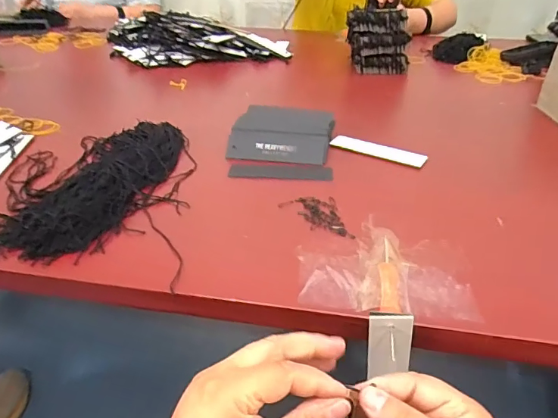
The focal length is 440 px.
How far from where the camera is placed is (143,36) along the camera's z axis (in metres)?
0.961

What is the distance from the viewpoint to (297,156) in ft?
1.851

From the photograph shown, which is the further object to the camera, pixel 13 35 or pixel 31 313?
pixel 31 313

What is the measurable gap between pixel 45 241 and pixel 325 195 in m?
0.284

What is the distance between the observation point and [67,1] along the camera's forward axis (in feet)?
4.891

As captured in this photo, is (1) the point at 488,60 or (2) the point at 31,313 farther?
(2) the point at 31,313

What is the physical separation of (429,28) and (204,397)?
1.230 metres

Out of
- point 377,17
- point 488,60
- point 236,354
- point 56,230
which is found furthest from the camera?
point 488,60

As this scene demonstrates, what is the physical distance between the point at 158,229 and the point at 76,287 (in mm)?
94

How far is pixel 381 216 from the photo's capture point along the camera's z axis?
0.463 meters

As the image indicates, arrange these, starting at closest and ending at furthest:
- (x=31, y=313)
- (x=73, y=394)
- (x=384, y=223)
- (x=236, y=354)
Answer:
(x=236, y=354), (x=384, y=223), (x=73, y=394), (x=31, y=313)

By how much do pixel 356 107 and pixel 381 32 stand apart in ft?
0.639

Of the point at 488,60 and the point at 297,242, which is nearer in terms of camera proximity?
the point at 297,242

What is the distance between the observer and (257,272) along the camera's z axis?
1.284 feet

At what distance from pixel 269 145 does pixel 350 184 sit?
12.3 cm

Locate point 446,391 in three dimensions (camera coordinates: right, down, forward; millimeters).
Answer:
(104, 113, 273)

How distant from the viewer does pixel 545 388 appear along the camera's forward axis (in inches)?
44.76

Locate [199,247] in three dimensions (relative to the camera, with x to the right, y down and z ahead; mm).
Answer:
(-75, 36, 417)

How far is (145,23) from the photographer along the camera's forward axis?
3.211ft

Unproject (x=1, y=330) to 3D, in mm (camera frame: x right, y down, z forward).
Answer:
(-809, 354, 1290)

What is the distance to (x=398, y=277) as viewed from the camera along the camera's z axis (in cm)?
37.6

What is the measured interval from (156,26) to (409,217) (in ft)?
2.496

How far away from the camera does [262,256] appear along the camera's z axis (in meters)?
0.410
